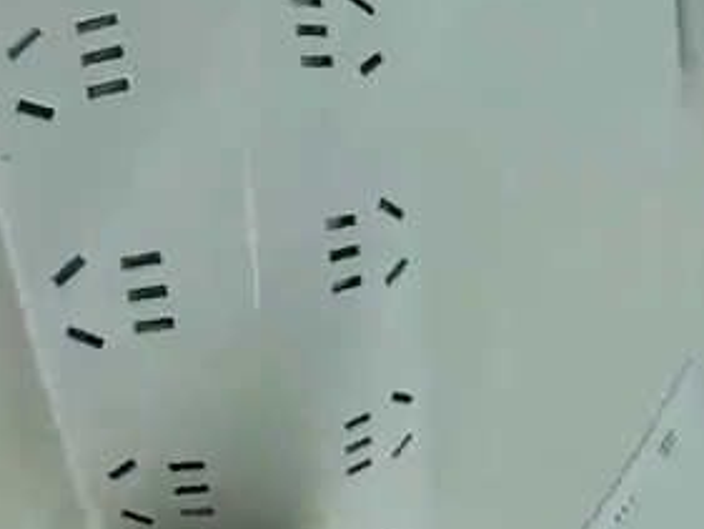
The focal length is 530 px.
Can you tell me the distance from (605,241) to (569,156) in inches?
1.51

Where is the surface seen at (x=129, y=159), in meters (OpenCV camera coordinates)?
(-0.041, -0.021, 0.093)

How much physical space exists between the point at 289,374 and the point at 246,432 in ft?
0.053

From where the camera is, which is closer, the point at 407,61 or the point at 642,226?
the point at 407,61

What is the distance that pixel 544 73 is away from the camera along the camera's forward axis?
0.527ft

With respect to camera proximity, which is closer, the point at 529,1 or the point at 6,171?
the point at 6,171

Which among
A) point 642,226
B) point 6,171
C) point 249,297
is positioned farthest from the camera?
point 642,226

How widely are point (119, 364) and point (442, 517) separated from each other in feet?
0.448

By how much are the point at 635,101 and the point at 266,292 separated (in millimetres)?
171

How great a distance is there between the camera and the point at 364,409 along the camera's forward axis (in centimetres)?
12.7

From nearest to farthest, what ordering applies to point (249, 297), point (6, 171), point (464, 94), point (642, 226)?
point (6, 171) → point (249, 297) → point (464, 94) → point (642, 226)

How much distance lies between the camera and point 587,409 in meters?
0.206

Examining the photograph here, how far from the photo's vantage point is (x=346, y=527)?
0.131 m

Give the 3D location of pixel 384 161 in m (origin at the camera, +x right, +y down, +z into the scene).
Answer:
(0.008, -0.024, 0.122)

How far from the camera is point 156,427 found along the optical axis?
104mm

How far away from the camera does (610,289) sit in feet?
0.642

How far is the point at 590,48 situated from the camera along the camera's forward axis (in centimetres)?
16.9

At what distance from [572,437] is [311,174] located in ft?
0.550

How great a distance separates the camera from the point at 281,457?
0.117 metres

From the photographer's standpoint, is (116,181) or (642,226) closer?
(116,181)

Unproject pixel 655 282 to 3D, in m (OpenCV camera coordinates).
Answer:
(0.138, 0.002, 0.211)

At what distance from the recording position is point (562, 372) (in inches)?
7.55

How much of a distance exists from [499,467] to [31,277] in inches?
6.78
